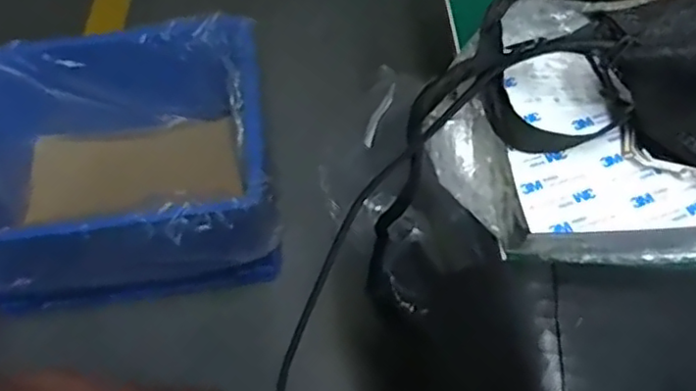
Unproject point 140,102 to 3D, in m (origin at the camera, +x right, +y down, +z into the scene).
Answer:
(-0.447, -0.201, 1.289)

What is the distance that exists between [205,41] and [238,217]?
0.427 meters

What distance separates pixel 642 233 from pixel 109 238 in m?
0.793

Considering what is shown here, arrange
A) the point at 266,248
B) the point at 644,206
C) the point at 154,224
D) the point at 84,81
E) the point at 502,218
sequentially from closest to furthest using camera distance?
the point at 644,206 → the point at 502,218 → the point at 154,224 → the point at 266,248 → the point at 84,81

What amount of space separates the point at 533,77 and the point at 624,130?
0.200 feet

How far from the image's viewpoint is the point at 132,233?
920mm

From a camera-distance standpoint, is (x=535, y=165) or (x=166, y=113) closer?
(x=535, y=165)

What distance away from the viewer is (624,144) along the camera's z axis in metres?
0.342

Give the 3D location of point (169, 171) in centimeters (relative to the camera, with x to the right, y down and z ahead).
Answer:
(-40.8, -5.7, 137.4)

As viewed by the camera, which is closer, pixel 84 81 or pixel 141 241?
pixel 141 241

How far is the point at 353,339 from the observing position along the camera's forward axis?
1060 millimetres

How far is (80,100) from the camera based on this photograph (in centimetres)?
124.4

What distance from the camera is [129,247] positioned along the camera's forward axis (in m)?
0.940

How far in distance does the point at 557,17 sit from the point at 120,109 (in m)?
1.102

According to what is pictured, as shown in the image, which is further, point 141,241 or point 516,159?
point 141,241

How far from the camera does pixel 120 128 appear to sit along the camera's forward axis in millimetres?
1306

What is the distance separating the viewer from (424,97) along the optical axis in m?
0.377

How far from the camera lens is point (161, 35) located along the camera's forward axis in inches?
46.77

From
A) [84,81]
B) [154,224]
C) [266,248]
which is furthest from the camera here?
[84,81]

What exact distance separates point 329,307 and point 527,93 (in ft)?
2.615

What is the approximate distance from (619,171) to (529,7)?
0.122 m

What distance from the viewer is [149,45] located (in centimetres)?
121.9

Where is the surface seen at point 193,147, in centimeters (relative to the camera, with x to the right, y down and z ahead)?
(-35.1, -11.0, 136.4)
